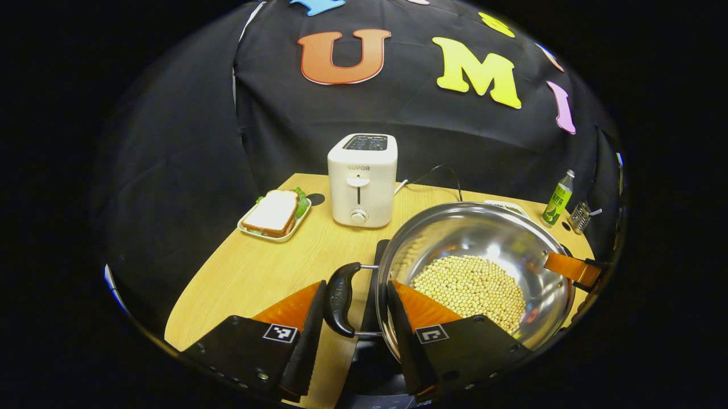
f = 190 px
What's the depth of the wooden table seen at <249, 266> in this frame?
About 249 millimeters

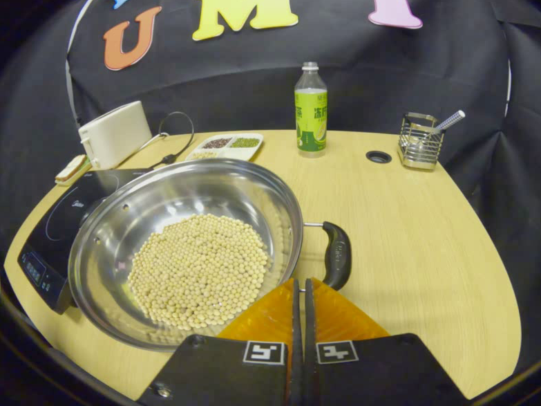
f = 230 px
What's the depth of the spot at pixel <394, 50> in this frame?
About 432 millimeters

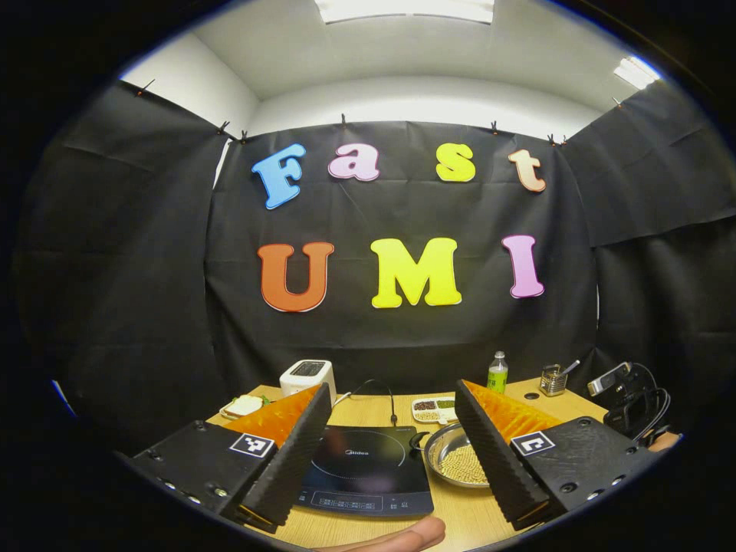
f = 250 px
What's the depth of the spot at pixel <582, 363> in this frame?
About 704 millimeters

